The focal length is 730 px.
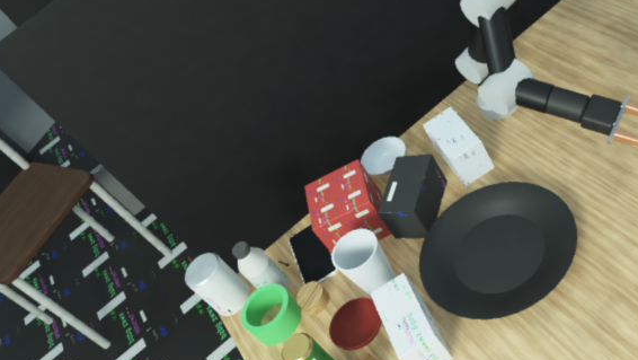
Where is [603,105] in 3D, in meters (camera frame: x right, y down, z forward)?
(0.421, -0.110, 1.057)

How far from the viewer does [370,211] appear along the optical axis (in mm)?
1280

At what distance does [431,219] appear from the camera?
1275mm

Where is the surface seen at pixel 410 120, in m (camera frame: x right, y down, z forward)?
(0.239, -0.155, 1.895)

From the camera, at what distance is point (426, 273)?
120.4cm

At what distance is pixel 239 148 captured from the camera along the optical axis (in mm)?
1709

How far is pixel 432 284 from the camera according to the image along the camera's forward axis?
1.185 meters

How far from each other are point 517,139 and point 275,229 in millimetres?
748

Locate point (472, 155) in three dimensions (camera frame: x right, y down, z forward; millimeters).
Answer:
(270, -43, 1271)

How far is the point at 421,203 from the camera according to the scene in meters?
1.247

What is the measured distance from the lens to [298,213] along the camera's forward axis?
1.873m

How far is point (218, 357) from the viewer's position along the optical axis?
232.1 cm

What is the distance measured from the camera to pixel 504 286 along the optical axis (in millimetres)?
1131

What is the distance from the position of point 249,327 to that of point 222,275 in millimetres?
114

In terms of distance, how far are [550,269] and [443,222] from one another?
21.8 centimetres
